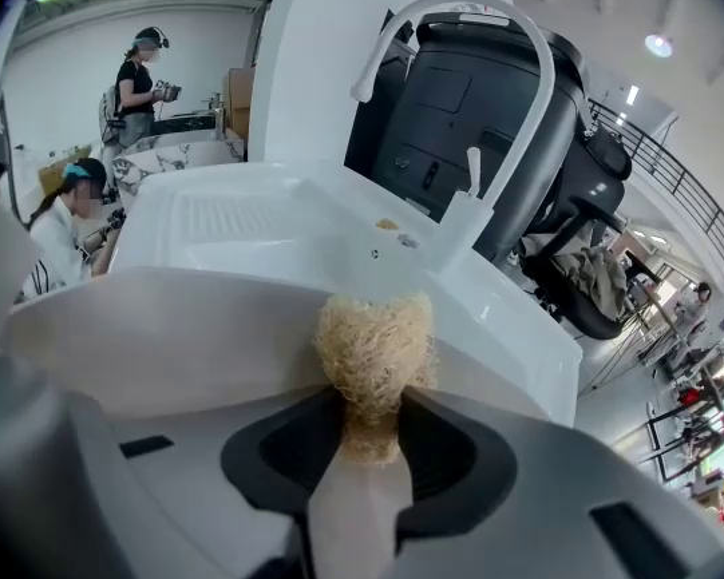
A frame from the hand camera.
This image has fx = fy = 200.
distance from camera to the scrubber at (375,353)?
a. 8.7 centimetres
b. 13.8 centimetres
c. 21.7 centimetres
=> a
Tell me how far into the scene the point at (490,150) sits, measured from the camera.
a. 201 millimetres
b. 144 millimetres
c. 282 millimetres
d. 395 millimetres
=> d
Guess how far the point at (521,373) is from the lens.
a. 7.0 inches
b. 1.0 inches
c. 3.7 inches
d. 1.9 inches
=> a
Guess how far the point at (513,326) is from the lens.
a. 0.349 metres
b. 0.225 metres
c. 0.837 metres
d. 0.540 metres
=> b
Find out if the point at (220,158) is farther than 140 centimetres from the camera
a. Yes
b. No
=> b
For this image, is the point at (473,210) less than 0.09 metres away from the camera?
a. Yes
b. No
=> b
